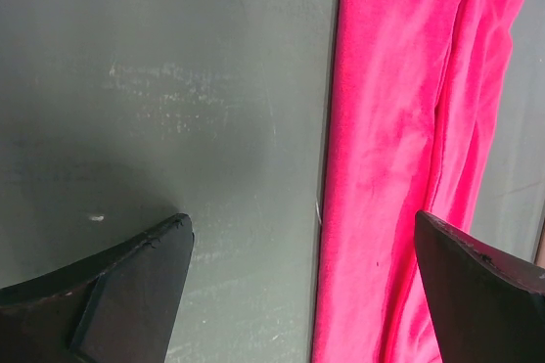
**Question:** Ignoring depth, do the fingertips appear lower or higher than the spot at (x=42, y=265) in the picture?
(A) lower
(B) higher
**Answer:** B

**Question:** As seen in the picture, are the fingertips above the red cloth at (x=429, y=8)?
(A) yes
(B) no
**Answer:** B

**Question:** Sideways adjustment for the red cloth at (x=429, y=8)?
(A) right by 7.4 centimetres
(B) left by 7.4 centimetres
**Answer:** A

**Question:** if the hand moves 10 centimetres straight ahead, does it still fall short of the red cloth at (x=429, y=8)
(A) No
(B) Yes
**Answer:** B

